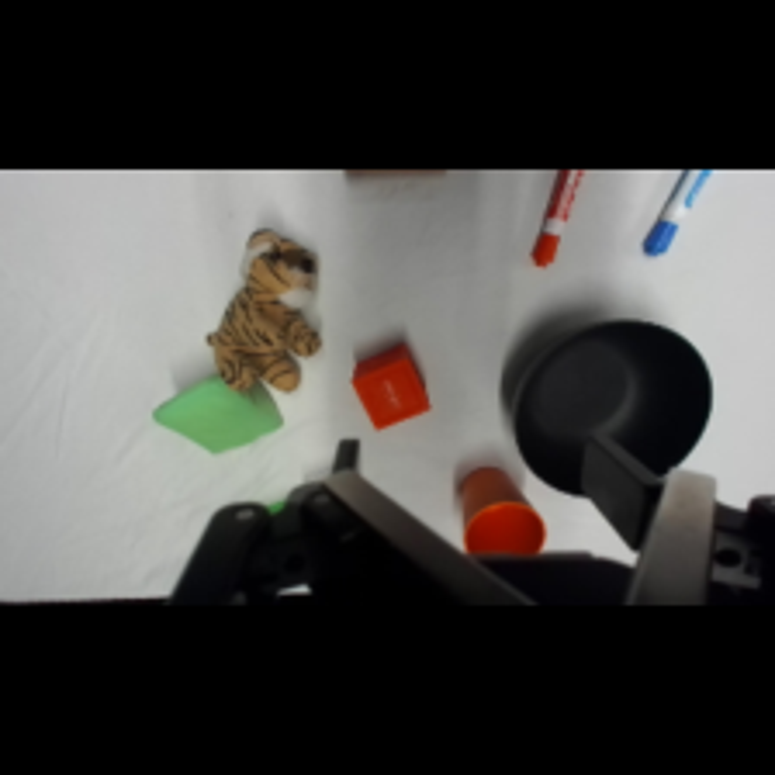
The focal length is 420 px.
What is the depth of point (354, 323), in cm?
41.6
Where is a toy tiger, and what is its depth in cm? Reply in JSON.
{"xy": [257, 333], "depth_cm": 34.5}
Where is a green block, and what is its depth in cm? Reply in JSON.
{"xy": [216, 416], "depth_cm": 40.1}
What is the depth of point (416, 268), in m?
0.398
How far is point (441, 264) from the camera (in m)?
0.397
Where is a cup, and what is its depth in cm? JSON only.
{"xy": [499, 520], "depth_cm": 45.5}
